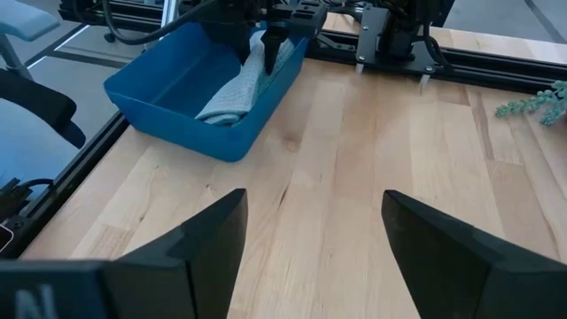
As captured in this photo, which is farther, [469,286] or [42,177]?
[42,177]

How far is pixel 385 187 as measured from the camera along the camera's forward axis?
0.34 m

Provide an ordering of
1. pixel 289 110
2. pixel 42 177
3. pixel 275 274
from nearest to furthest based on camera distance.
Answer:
pixel 275 274 → pixel 42 177 → pixel 289 110

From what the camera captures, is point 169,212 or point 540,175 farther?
point 540,175

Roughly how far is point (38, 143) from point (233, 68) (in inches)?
11.12

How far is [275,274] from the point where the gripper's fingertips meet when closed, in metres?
0.18

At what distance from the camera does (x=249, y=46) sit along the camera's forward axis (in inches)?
15.81

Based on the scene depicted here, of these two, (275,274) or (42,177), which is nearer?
(275,274)

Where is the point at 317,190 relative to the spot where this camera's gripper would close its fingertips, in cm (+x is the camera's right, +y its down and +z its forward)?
(2.8, 1.7, 22.2)

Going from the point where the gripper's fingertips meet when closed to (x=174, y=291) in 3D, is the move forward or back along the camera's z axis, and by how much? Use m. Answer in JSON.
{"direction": "back", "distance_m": 0.052}

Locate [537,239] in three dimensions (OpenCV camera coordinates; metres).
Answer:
(0.268, 0.084, 0.302)

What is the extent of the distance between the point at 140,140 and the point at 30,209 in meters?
0.13

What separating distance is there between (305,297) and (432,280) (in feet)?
0.68

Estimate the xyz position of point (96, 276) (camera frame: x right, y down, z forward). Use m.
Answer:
(-0.025, 0.015, 0.038)

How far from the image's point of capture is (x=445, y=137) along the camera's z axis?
1.292 ft

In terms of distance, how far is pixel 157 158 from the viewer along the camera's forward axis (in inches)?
13.85

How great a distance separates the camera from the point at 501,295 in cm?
5.3

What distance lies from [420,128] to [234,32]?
279 mm

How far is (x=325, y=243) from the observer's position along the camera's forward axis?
291 mm

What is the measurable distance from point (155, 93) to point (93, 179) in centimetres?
14.8

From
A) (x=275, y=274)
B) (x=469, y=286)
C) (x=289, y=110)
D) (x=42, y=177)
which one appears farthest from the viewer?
(x=289, y=110)

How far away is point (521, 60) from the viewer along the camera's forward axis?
0.49 m

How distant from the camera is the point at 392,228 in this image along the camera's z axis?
0.10 meters

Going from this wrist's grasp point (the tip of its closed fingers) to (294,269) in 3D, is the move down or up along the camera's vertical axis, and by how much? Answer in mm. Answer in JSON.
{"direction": "down", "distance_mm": 86}

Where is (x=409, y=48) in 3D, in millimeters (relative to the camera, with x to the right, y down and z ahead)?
(203, -179, 461)

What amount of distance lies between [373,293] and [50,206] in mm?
335

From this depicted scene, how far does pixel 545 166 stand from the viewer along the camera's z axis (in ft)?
1.21
